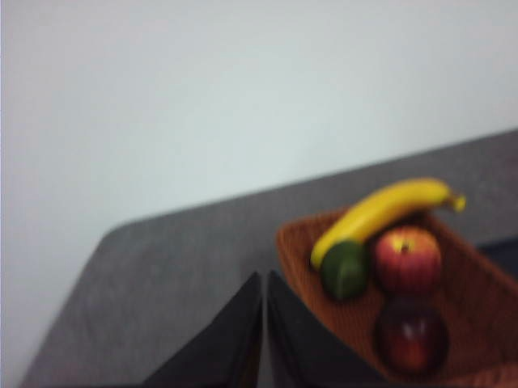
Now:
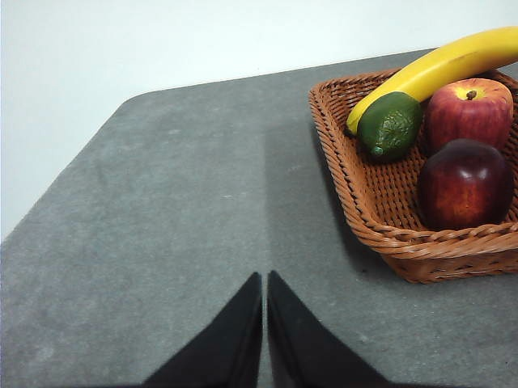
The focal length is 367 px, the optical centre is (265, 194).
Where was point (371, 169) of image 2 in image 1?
[334, 307]
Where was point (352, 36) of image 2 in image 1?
[305, 161]
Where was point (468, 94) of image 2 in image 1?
[402, 248]
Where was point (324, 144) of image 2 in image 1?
hidden
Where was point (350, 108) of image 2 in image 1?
[312, 244]
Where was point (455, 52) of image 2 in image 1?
[388, 200]
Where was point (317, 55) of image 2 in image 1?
[277, 178]
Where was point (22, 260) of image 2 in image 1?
out of view
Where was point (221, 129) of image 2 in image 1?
[199, 265]
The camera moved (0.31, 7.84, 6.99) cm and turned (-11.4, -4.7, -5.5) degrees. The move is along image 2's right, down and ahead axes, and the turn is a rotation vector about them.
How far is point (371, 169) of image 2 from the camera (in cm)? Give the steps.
Match in image 1: (334, 307)
Lens distortion: small
Without the rotation = (334, 307) rotated by (11.4, 4.7, 5.5) degrees = (355, 239)
Disparity in y = 239 - 169 = 70 px
Pixels from centre = 239 - 194 = 45 px
Depth = (focal length * move down - pixels from centre * move ahead) / disparity = (367 * 7.84 - 45 * 6.99) / 70 = (2877.28 - 314.55) / 70 = 2562.73 / 70 = 36.6 cm
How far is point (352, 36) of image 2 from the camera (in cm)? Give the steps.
Match in image 1: (305, 161)
Lens distortion: small
Without the rotation = (305, 161) rotated by (11.4, 4.7, 5.5) degrees = (345, 90)
Disparity in y = 90 - 36 = 54 px
Pixels from centre = 90 - 194 = -104 px
Depth = (focal length * move down - pixels from centre * move ahead) / disparity = (367 * 7.84 - (-104) * 6.99) / 54 = (2877.28 - (-726.96)) / 54 = 3604.24 / 54 = 66.7 cm
